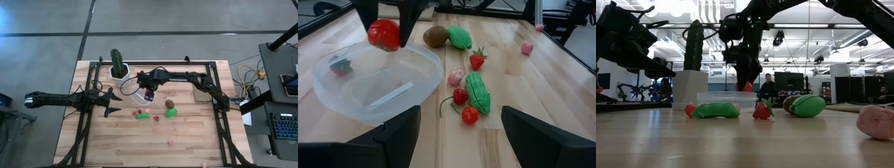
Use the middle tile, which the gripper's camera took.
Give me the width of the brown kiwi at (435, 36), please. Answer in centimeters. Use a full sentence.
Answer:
The real-world width of the brown kiwi at (435, 36) is close to 6.1 centimeters.
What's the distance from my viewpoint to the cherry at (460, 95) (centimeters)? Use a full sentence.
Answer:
From the lens, the cherry at (460, 95) is about 23.6 centimeters away.
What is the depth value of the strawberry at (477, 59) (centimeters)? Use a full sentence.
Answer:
The estimated depth of the strawberry at (477, 59) from the camera is 30.5 centimeters.
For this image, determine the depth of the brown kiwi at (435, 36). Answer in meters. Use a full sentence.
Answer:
In this image, the depth of the brown kiwi at (435, 36) is roughly 0.357 meters.
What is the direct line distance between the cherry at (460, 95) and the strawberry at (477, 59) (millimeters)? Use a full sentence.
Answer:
The real-world distance between the cherry at (460, 95) and the strawberry at (477, 59) is approximately 105 millimeters.
